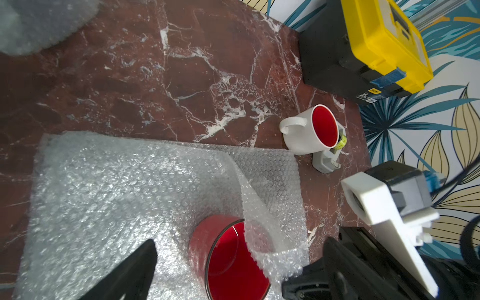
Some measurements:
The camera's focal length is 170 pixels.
The small grey tape dispenser @ (x=325, y=162) sits 359 mm from the gripper's fingertips.
